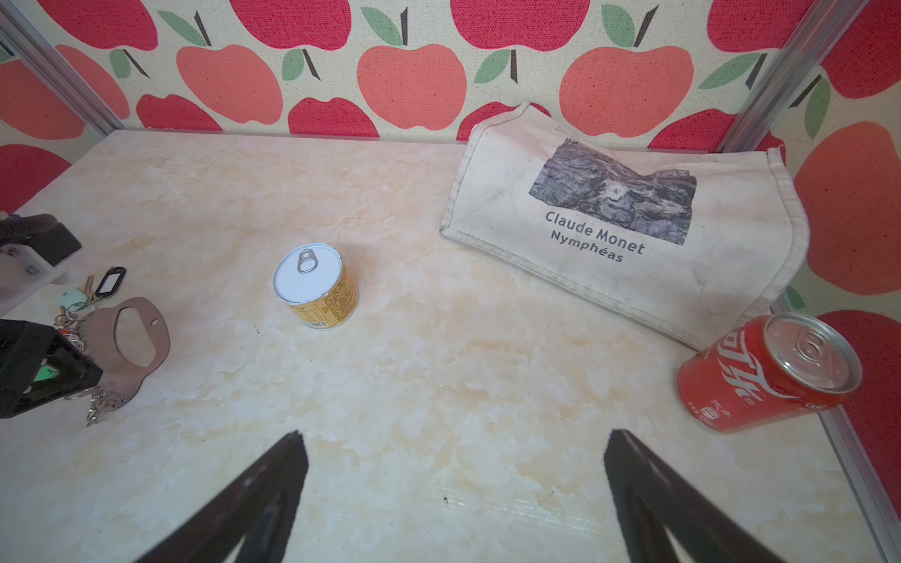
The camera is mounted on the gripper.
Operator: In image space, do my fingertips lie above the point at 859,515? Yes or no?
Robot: Yes.
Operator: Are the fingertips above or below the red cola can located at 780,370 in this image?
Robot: The fingertips appear below the red cola can located at 780,370 in the image.
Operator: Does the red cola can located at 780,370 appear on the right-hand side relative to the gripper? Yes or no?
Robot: yes
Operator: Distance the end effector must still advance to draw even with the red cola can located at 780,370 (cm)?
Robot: 9.7 cm more.
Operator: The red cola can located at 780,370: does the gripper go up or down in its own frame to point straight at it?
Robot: It's down.
